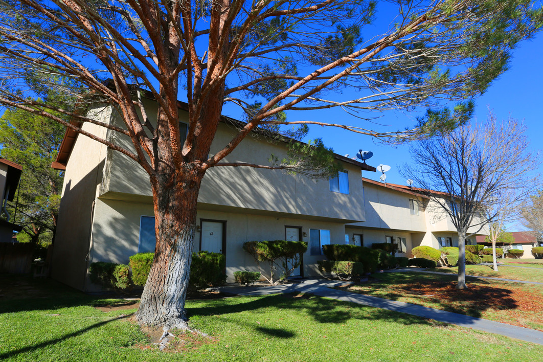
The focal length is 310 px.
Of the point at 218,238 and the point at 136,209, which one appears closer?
the point at 136,209

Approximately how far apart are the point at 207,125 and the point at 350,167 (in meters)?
12.3

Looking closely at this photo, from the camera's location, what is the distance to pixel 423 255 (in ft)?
76.4

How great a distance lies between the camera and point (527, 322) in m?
7.66

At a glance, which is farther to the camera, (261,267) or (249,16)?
(261,267)

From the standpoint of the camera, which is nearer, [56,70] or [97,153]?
[56,70]

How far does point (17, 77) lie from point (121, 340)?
5643 mm

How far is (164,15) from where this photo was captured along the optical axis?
6627 millimetres

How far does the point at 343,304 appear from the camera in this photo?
8806mm

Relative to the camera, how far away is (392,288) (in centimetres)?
1170

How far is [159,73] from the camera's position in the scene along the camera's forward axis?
560cm

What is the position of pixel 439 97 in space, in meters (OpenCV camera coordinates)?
(3.42, -1.69, 6.37)

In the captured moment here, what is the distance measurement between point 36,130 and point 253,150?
17.5m

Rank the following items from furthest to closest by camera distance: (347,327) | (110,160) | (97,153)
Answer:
(97,153) > (110,160) > (347,327)

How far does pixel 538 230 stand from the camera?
26242 mm

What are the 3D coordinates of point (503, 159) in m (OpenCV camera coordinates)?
(8.76, -0.80, 11.81)

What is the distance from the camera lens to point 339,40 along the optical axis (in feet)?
24.0

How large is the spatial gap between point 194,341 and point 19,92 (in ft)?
19.9

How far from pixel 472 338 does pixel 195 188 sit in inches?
244

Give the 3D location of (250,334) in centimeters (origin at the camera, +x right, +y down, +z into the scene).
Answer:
(-37, 273, 557)

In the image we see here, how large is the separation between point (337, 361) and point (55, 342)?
4.04 m

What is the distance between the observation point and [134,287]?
9.82 meters

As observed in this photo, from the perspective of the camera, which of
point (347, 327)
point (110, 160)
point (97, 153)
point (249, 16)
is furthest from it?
point (97, 153)
